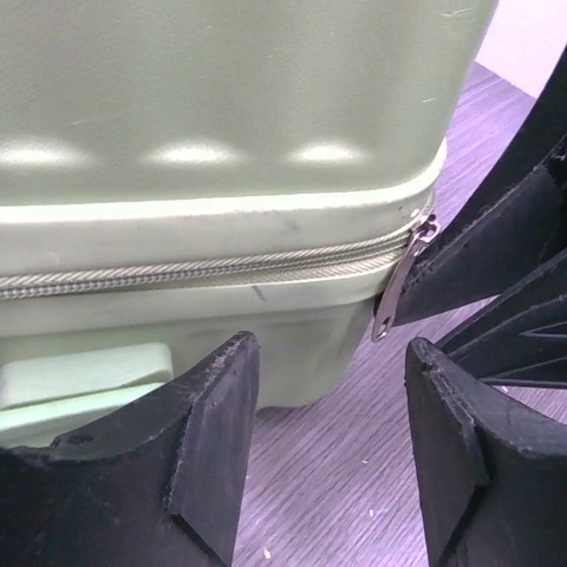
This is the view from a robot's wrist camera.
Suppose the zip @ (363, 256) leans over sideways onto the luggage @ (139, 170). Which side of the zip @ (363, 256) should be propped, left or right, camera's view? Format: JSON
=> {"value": "left"}
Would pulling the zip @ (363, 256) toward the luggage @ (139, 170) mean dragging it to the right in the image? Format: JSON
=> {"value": "no"}
